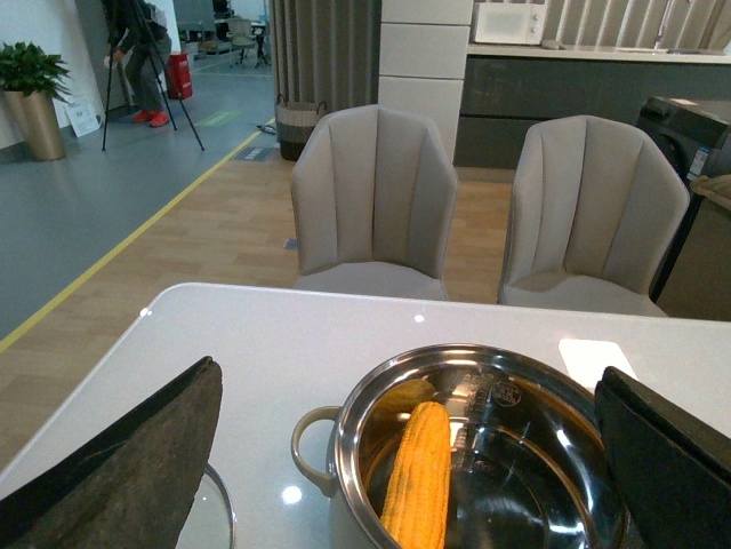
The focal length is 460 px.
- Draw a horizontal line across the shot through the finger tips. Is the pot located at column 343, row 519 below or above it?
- below
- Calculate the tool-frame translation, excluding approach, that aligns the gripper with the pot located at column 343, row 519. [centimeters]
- left 2.4 cm, then down 24.5 cm
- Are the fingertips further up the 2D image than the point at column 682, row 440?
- yes
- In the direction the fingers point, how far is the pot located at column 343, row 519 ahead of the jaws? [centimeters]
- 12.1 cm
